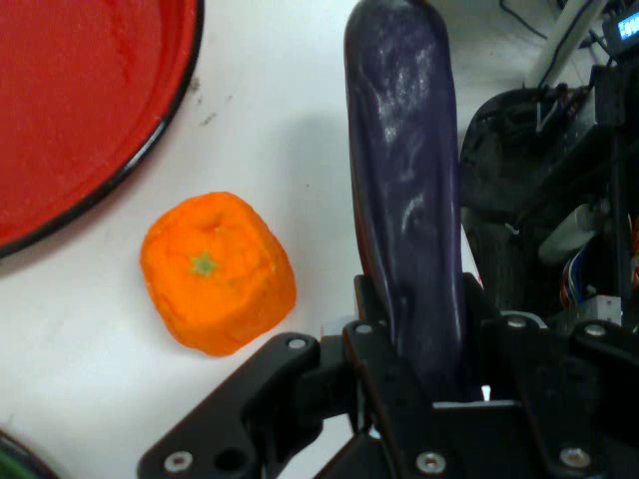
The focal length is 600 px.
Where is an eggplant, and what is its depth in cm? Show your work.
Pixel: (405, 189)
Opposite edges: (353, 201), (457, 195)
Span in the image = sqrt((457 - 353)^2 + (201 - 195)^2) = 104 px
Physical span: about 3.0 cm
Distance from the camera = focal length * physical span / span in the image = 600 * 3.0 / 104 = 17.3 cm
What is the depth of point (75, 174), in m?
0.287
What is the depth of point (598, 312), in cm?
55.0
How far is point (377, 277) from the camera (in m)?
0.172
